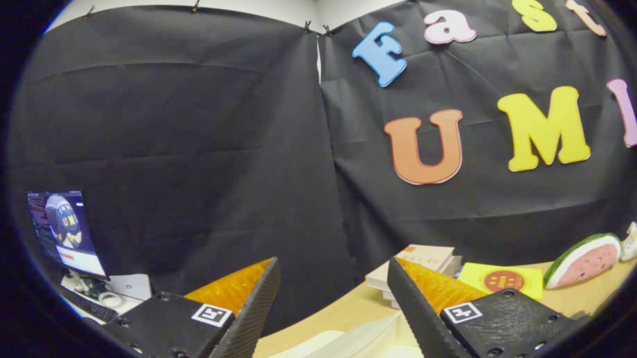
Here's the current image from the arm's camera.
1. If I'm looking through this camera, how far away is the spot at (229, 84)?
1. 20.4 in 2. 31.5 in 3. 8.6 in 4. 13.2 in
2. 31.5 in
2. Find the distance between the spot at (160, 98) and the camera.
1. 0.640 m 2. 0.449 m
1. 0.640 m
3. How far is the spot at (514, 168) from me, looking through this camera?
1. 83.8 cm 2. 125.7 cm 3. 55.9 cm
3. 55.9 cm
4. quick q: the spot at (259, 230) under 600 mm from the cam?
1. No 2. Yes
1. No
